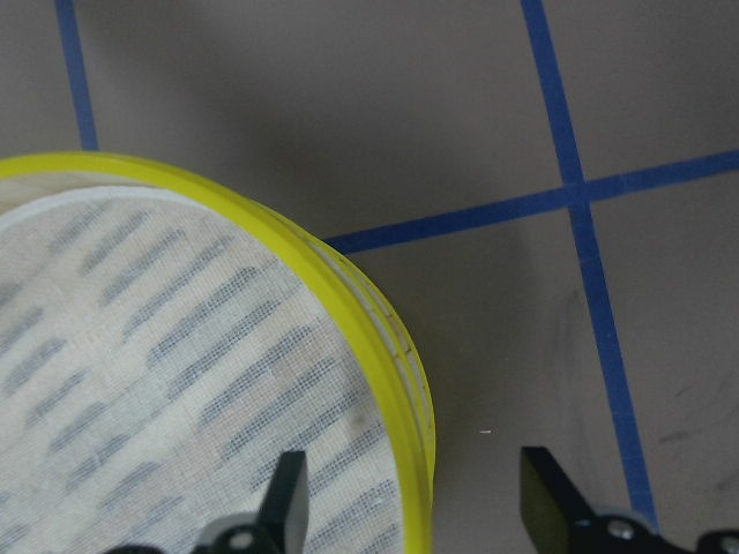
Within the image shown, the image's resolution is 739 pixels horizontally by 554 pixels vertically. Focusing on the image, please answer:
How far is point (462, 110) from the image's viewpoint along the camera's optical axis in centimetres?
26.4

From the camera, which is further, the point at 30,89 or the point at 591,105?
the point at 30,89

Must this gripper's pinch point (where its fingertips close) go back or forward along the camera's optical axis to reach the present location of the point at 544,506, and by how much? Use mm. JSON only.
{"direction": "back", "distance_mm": 27}

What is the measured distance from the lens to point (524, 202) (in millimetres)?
257

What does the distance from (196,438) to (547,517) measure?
117 mm

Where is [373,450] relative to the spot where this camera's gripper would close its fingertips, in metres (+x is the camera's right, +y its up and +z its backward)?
(-0.012, 0.002, -0.014)

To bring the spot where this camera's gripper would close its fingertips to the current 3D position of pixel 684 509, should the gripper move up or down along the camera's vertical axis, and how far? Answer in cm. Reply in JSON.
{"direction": "down", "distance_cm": 4.7}

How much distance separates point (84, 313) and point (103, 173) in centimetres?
5.7

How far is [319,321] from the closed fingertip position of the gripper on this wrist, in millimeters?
56

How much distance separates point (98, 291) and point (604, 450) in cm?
22.5

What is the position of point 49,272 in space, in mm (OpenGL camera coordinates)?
(-119, 0, -193)

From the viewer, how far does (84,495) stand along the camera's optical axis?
0.616ft

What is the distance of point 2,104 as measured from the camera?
29.7 cm

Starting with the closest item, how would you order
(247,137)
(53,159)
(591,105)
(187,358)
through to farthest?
(53,159)
(187,358)
(591,105)
(247,137)

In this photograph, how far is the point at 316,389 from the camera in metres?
0.18

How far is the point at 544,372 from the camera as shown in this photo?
0.825ft

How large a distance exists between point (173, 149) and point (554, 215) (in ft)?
0.65

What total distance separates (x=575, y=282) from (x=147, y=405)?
0.19m

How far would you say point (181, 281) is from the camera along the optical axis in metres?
0.19

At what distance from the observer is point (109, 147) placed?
28.7cm

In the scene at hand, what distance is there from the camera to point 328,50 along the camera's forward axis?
27.4 centimetres

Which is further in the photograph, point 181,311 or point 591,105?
point 591,105

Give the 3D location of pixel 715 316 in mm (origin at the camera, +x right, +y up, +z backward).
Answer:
(155, -20, -243)

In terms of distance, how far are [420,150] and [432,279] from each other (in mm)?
65

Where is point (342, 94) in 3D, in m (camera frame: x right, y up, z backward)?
(-0.017, 0.092, -0.272)

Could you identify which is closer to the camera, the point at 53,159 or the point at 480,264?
the point at 53,159

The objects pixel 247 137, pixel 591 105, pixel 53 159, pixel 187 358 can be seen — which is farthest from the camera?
pixel 247 137
